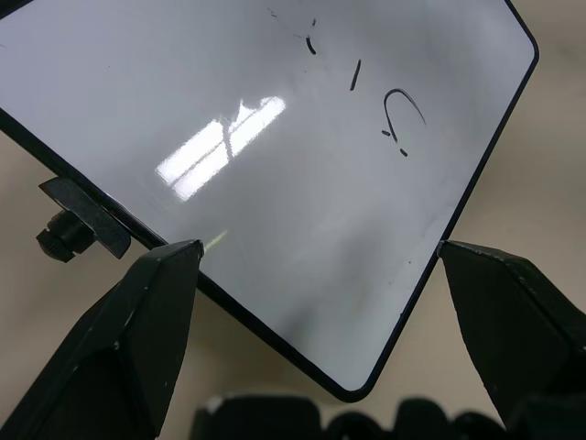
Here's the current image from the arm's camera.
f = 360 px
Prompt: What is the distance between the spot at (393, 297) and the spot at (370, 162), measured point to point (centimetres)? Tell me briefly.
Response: roughly 6.2 centimetres

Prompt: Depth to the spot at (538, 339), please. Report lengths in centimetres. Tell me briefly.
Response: Looks like 6.5 centimetres.

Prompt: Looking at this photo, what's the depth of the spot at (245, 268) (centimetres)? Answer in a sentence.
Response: The spot at (245, 268) sits about 13.3 centimetres away.

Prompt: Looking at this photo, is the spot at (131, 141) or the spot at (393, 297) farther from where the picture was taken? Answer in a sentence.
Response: The spot at (393, 297), it's more distant.

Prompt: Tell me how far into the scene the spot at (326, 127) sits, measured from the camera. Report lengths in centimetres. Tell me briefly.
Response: 15.9 centimetres, roughly.

